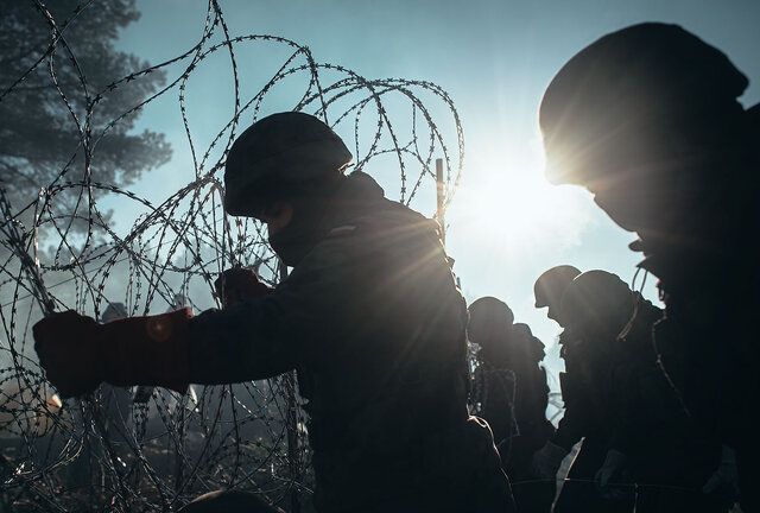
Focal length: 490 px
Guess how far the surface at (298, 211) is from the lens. The camera is 144.5 cm from the surface at (298, 211).
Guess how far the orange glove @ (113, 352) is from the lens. The camera is 100.3 cm from the orange glove @ (113, 352).
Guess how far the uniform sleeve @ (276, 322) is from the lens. The camera is 102.3 cm from the uniform sleeve @ (276, 322).
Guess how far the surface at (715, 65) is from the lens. The camera is 129.1 cm from the surface at (715, 65).
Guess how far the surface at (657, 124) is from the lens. The camera is 131.8 cm from the surface at (657, 124).
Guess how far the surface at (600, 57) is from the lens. The camera is 139.5 cm from the surface at (600, 57).
